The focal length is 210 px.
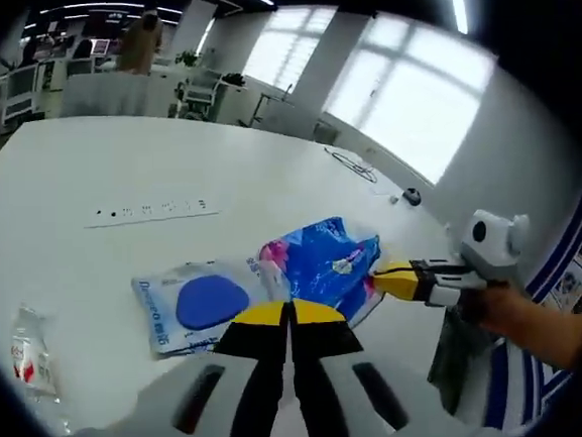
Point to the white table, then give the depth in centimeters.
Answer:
[112,158], 38.5 centimeters

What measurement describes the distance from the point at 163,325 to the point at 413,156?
234.9 cm

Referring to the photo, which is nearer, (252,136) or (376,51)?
(252,136)

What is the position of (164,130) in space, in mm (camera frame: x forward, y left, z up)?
(621, 456, 310)

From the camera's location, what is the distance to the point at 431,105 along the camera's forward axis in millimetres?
1633

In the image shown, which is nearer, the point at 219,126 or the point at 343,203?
the point at 343,203

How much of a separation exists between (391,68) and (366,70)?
1.102 feet

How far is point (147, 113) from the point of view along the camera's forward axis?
6.910 feet

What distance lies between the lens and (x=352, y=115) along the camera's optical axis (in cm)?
228.2

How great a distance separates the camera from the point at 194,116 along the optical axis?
112.40 inches

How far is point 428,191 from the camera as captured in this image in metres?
1.822

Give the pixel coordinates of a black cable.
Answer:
[352,164]

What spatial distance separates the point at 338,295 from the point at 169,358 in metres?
0.218

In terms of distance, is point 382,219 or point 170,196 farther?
point 382,219

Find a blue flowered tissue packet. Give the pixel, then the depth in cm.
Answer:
[321, 258], 16.1 cm

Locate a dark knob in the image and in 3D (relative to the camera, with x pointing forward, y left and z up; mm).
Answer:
(412, 197), at (1329, -859, 140)

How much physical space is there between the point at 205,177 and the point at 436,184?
2.102 m

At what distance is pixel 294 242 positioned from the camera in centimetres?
15.7

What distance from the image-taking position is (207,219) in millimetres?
408

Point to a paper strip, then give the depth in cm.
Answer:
[152, 209], 35.2 cm

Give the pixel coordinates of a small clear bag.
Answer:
(33, 355)

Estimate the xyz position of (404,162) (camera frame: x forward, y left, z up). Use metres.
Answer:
(1.966, -1.211, 0.573)

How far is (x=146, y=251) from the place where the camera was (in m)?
0.282
